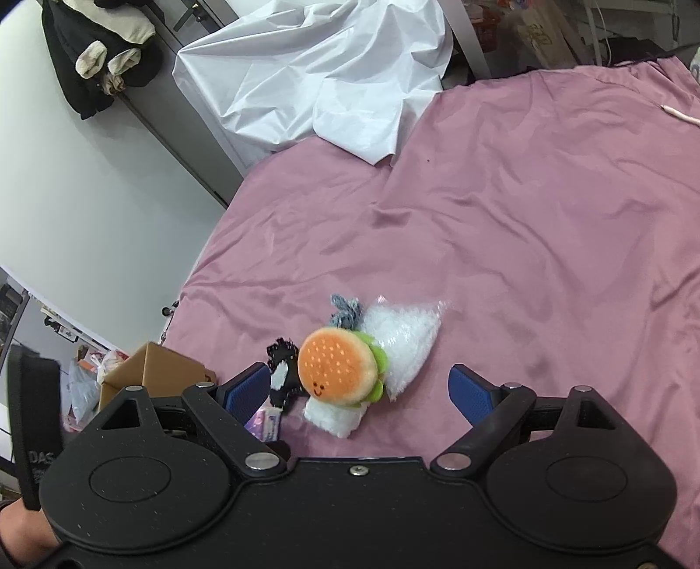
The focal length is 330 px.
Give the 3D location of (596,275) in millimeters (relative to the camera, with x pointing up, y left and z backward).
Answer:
(9, -166, -183)

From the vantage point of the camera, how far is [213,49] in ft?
1.851

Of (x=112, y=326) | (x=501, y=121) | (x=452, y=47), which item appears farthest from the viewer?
(x=112, y=326)

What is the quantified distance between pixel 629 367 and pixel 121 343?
1556mm

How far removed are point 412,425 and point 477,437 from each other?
6.12 inches

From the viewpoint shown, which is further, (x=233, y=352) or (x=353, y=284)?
(x=233, y=352)

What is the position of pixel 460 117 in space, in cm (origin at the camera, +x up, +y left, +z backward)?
(22.6, -13.5, -37.5)

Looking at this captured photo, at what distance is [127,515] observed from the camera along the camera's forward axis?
0.033 metres

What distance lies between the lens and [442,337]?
231 mm

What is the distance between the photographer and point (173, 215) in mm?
1379

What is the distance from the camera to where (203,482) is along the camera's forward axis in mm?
46

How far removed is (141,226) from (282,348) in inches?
53.23

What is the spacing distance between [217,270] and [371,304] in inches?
12.39

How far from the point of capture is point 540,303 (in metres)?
0.193

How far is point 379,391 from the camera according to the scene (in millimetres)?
196

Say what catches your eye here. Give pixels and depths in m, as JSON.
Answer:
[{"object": "hamburger plush", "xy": [337, 366], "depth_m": 0.198}, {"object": "white crumpled cover", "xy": [315, 75], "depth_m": 0.620}]

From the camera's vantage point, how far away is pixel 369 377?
0.631 feet

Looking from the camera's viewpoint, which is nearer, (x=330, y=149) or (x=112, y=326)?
(x=330, y=149)
